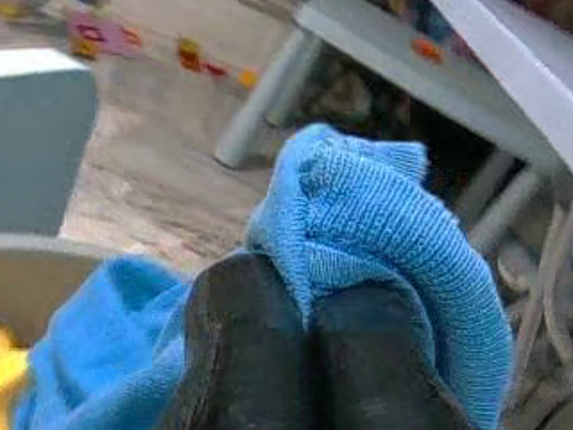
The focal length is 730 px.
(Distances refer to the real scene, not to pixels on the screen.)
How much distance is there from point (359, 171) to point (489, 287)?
0.023 metres

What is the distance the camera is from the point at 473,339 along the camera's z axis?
3.89 inches

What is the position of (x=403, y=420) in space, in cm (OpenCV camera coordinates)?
(1.0, 1.8, 6.2)

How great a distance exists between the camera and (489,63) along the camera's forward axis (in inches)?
34.43

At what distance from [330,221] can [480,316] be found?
2.4 centimetres

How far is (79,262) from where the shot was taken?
41.9cm

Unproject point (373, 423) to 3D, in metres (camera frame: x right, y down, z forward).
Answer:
(0.007, 0.018, 0.062)

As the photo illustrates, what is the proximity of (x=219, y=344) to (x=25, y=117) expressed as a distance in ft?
1.323

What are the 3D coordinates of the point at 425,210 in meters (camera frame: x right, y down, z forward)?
(0.018, 0.000, 0.094)

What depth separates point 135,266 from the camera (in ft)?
0.975

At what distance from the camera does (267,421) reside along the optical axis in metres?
0.063

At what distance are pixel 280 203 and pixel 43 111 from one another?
1.294ft

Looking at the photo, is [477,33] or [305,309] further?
[477,33]

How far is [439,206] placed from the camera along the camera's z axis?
9.5 cm

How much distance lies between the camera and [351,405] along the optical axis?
0.065 meters

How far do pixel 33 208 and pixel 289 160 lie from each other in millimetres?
429

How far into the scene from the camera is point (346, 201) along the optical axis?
0.095m

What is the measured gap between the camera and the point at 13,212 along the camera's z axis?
47.2 centimetres
